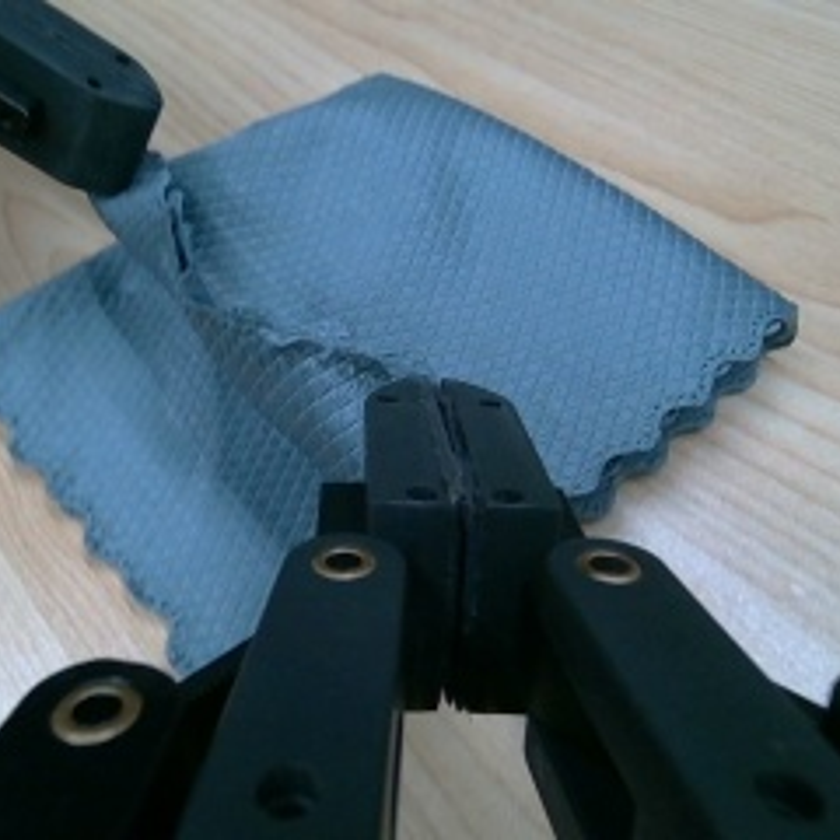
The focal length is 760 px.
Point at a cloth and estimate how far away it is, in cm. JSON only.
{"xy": [372, 246], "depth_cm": 15.1}
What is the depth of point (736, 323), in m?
0.126
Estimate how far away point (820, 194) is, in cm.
17.3
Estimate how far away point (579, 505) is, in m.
0.117
